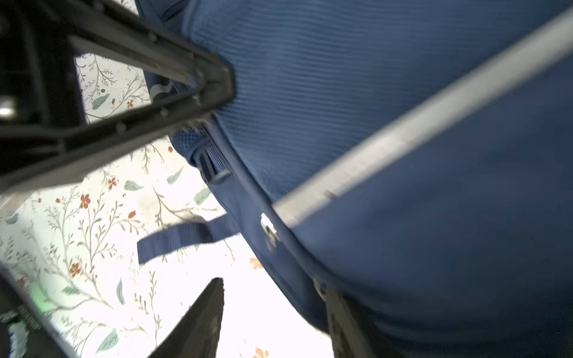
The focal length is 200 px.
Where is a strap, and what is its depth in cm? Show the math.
Position in the image: (188, 234)
Edge pixels: (182, 223), (188, 245)
Apparent size = sqrt((188 - 182)^2 + (245 - 223)^2) = 23 px
Physical size ≈ 2.3 cm
Distance from the camera = focal length * physical size / apparent size = 200 * 2.3 / 23 = 20.0 cm
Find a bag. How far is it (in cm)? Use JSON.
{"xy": [383, 158], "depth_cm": 8.1}
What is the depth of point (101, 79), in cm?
30.4
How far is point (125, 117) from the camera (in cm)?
6.9
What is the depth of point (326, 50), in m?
0.09
